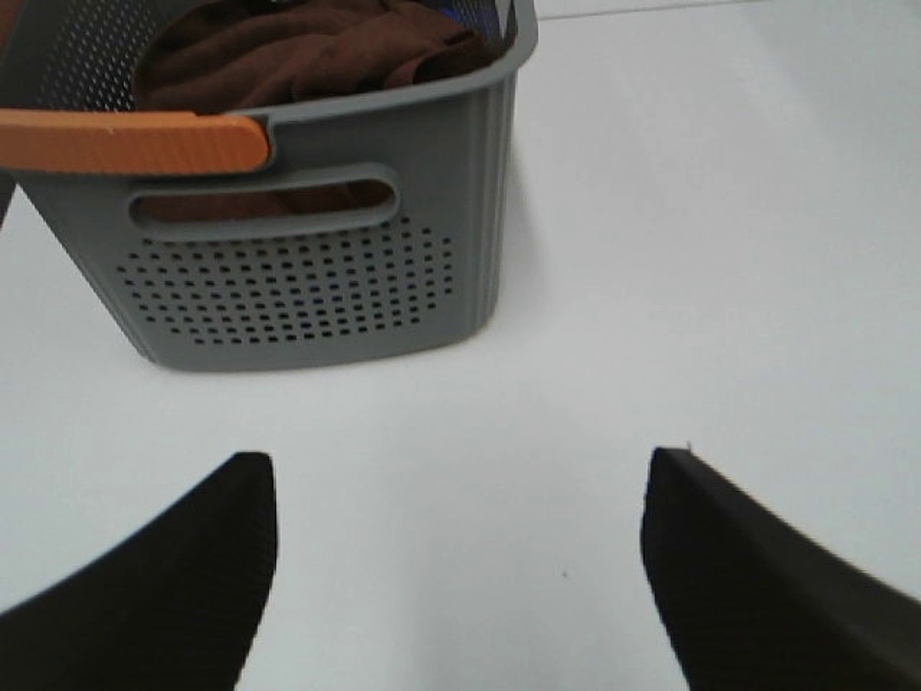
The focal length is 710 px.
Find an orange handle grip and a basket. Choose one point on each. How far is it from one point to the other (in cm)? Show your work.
Orange handle grip: at (131, 141), depth ≈ 28.4 cm
Basket: at (318, 275), depth ≈ 36.9 cm
Gap across the image ≈ 7.5 cm
Depth gap = 36.9 − 28.4 = 8.5 cm
Distance = √(gap across the image² + depth gap²) = √(7.5² + 8.5²) = 11.3 cm
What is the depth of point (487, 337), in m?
0.456
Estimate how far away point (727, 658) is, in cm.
9.1
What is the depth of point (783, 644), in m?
0.076
